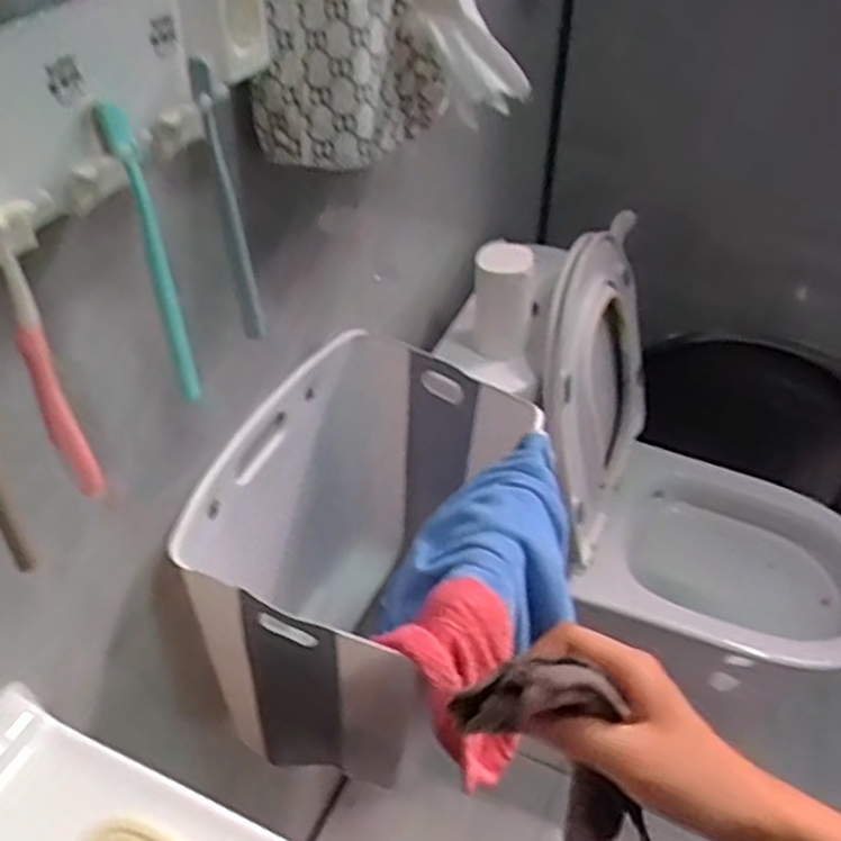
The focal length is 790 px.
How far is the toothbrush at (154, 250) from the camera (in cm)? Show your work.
Edge pixels: (105, 101), (200, 394)
Actual size parallel to the image plane ≈ 16.4 cm
Apparent size = √((200 - 105)² + (394 - 101)²) = 308 px
Distance = focal length × actual size / apparent size = 790 × 16.4 / 308 = 42.1 cm
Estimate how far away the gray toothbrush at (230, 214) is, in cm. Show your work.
Edge pixels: (200, 57), (262, 337)
Actual size parallel to the image plane ≈ 17.0 cm
Apparent size = √((262 - 200)² + (337 - 57)²) = 287 px
Distance = focal length × actual size / apparent size = 790 × 17.0 / 287 = 46.8 cm
